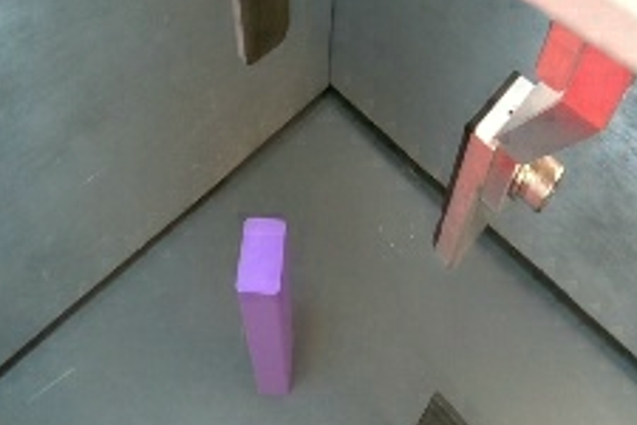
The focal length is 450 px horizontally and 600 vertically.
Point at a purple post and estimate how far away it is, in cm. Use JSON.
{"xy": [264, 296], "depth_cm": 20.7}
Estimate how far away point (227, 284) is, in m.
0.32
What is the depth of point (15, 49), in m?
0.28
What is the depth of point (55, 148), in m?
0.30
